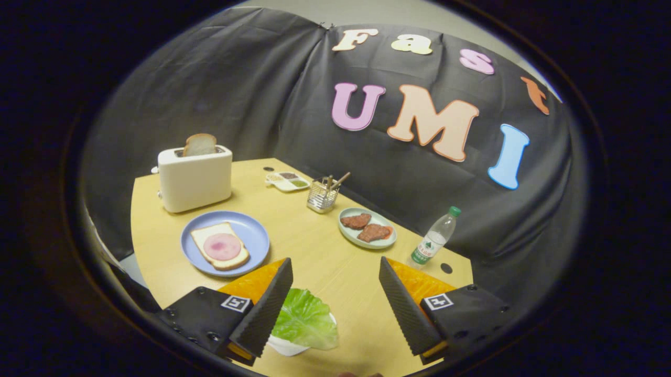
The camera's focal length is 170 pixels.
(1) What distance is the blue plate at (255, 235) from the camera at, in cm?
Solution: The blue plate at (255, 235) has a depth from the camera of 36.6 cm.
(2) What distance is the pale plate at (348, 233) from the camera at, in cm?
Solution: The pale plate at (348, 233) has a depth from the camera of 46.9 cm.
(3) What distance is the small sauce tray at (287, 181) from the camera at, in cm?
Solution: The small sauce tray at (287, 181) has a depth from the camera of 69.4 cm.
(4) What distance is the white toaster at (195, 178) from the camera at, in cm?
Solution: The white toaster at (195, 178) has a depth from the camera of 31.8 cm.
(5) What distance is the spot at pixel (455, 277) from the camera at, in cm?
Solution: The spot at pixel (455, 277) has a depth from the camera of 39.0 cm.
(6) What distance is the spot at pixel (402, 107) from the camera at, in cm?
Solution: The spot at pixel (402, 107) has a depth from the camera of 61.7 cm.
